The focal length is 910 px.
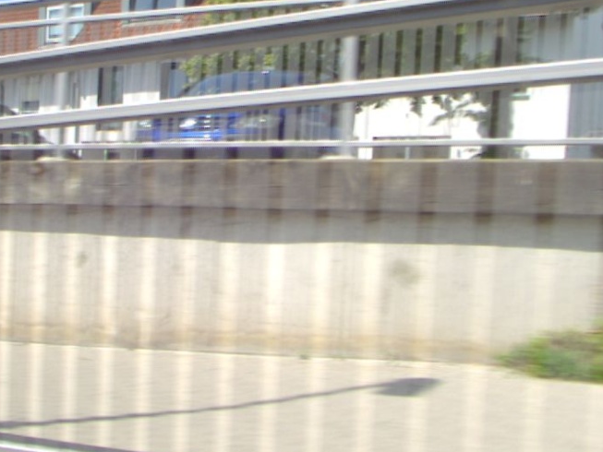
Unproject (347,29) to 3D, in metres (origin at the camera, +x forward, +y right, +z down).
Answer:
(2.26, 0.10, -0.45)

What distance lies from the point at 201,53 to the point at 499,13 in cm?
75

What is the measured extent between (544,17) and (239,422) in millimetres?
2601

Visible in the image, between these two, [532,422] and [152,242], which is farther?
[152,242]

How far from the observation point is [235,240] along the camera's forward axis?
6728mm

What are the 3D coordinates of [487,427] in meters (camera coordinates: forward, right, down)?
(4.35, 0.85, 0.91)

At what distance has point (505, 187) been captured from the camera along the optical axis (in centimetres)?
613

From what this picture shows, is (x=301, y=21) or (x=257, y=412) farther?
(x=257, y=412)

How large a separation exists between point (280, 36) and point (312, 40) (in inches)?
3.6

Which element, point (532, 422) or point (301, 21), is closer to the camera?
point (301, 21)

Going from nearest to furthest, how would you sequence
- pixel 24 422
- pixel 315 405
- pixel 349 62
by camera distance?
pixel 24 422
pixel 315 405
pixel 349 62

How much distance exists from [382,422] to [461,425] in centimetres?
36

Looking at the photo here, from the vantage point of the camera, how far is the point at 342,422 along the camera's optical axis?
169 inches

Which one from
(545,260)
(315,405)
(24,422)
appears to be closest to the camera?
(24,422)

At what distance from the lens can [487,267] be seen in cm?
622

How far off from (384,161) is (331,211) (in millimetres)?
22420

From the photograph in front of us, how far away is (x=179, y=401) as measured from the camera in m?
4.76

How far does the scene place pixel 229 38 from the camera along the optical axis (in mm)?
2386

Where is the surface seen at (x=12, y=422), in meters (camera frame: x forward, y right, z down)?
(3.90, -1.30, 0.85)

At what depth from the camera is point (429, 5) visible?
85.3 inches

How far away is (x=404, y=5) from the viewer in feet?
7.24

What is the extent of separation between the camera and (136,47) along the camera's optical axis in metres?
2.48

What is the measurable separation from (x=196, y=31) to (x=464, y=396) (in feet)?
10.7
